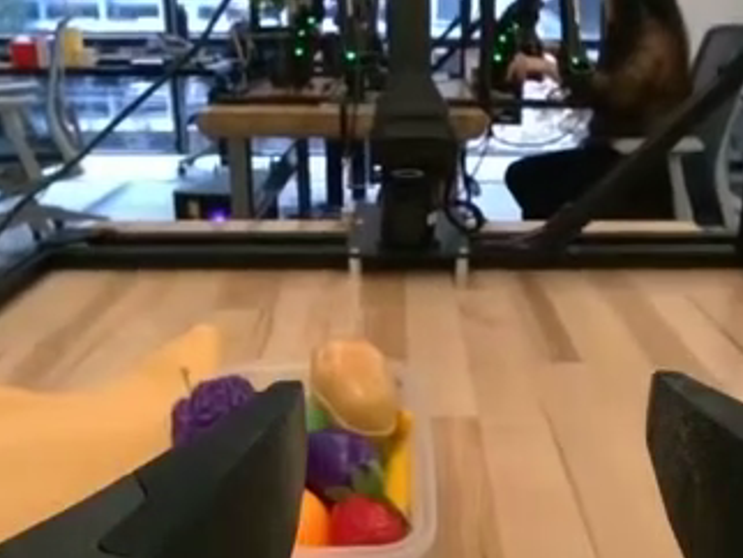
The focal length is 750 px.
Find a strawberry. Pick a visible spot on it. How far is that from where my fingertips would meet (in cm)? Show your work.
Where the fingertips would meet: at (473, 411), depth ~ 11.0 cm
Strawberry: at (368, 524), depth ~ 30.4 cm
Forward = object depth - fingertip depth = 30.4 - 11.0 = 19.4 cm
Right of the fingertips ~ -2.5 cm
Down from the fingertips ~ 8.0 cm
Straight-line distance = sqrt(forward**2 + right**2 + down**2) = sqrt(19.4**2 + (-2.5)**2 + 8.0**2) = 21.1 cm
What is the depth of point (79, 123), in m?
3.791
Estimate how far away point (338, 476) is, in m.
0.341
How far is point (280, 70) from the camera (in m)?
2.497
